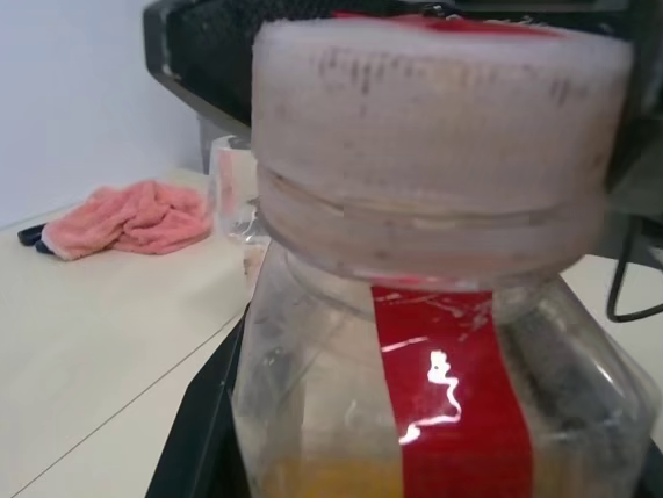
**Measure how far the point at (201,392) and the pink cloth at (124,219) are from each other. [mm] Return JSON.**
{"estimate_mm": 549}

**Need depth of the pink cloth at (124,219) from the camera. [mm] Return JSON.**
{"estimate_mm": 562}

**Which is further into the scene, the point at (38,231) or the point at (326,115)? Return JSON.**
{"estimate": "point at (38,231)"}

